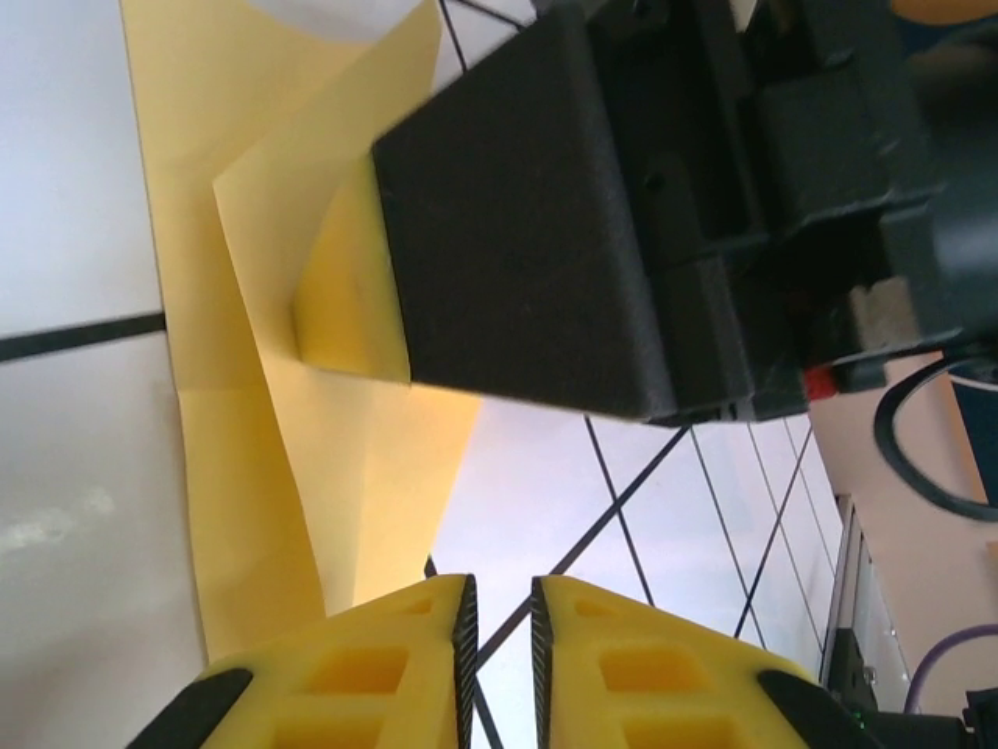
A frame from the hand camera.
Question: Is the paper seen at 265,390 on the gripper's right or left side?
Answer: Left

